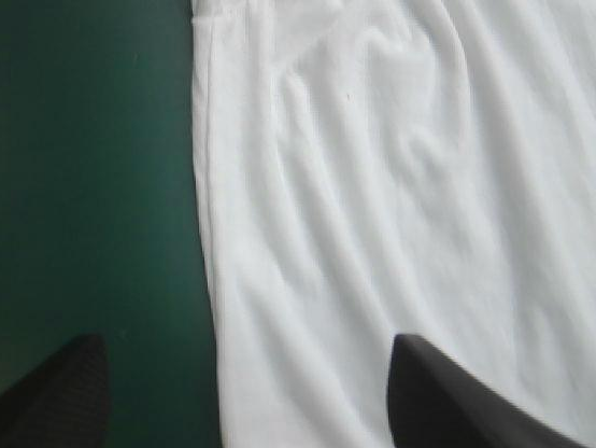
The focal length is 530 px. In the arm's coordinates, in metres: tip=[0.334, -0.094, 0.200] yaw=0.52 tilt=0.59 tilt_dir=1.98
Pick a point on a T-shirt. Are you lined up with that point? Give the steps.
T-shirt: pixel (392, 162)
Spot straight below the gripper: (232, 363)
Offset right in the picture ≈ 0.083 m
Offset up in the picture ≈ 0.097 m
Picture right, in the arm's axes = (cos(yaw), sin(yaw)) = (cos(0.52), sin(0.52)) = (0.868, 0.497)
Picture up, in the arm's axes = (-sin(yaw), cos(yaw)) = (-0.497, 0.868)
Move = offset right × picture right + offset up × picture up = 0.083 × (0.868, 0.497) + 0.097 × (-0.497, 0.868) = (0.024, 0.125) m
New position = tip + move = (0.334, -0.094) + (0.024, 0.125) = (0.358, 0.031) m
Length of the move = √(0.024² + 0.125²) = 0.127 m
Lined up (within 0.02 m)? 0.127 ≥ 0.02, so no
